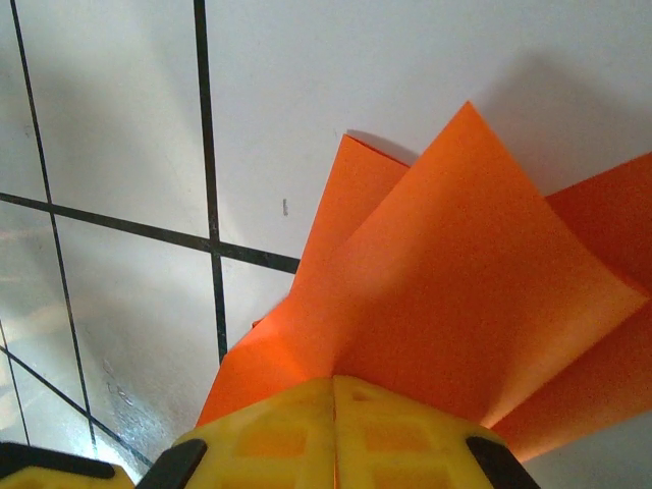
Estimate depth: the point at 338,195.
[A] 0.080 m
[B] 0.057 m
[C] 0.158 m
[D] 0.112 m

[A]

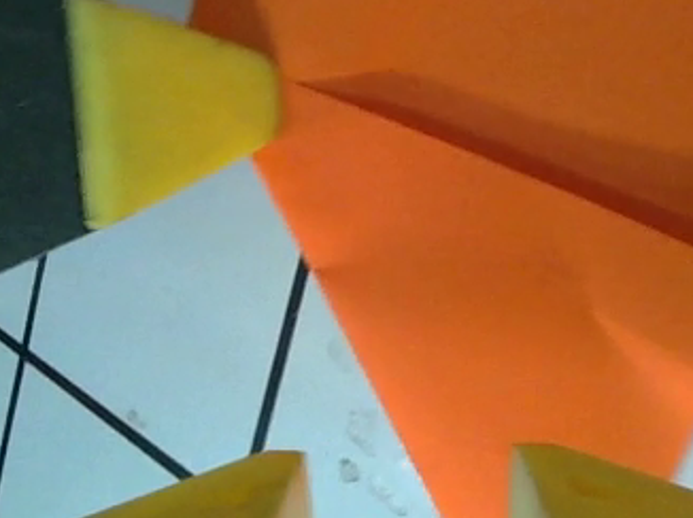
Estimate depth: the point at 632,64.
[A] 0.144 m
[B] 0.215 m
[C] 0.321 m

[A]

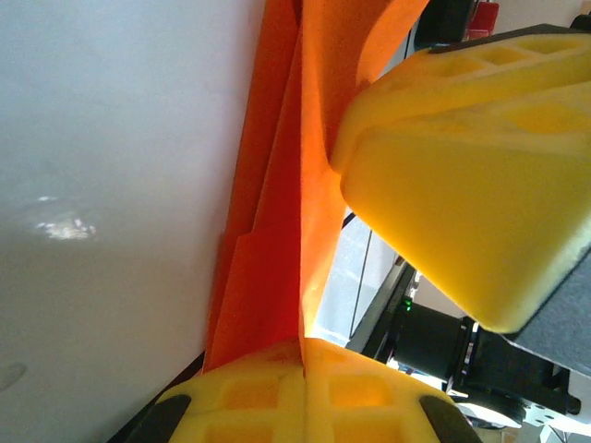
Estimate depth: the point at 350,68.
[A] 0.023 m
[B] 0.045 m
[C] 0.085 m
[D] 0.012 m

[C]

